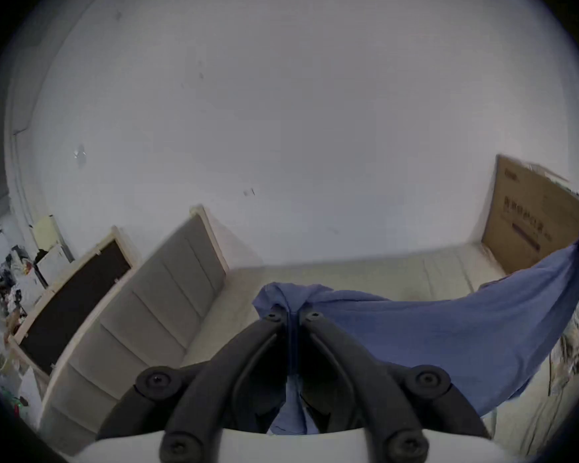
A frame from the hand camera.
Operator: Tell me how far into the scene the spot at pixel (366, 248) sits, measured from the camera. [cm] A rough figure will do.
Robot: Its depth is about 85 centimeters.
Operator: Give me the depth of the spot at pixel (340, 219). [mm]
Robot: I'd say 802 millimeters.
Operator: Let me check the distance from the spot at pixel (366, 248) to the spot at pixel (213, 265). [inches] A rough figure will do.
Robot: I'd say 29 inches.
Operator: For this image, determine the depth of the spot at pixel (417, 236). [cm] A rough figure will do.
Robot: The camera is 79 centimeters from the spot at pixel (417, 236).
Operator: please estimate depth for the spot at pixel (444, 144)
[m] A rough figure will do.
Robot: Somewhere near 0.56 meters.
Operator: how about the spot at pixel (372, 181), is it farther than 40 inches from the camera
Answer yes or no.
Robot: no
